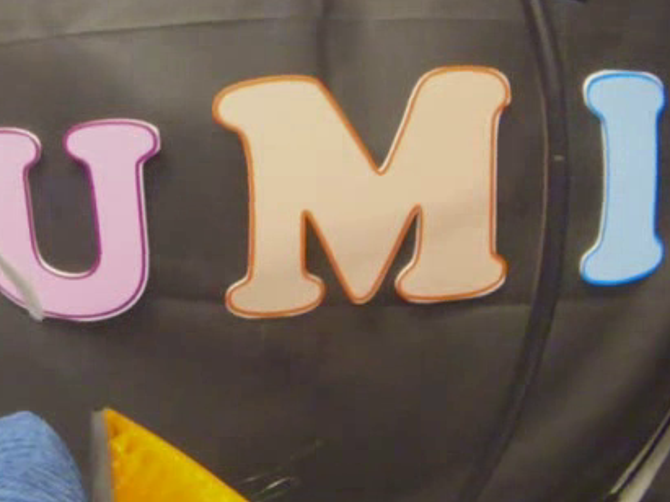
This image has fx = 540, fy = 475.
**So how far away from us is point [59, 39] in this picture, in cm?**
54.3

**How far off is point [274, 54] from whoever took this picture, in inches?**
22.5

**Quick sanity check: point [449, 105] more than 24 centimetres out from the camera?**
yes

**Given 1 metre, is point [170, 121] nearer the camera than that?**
yes

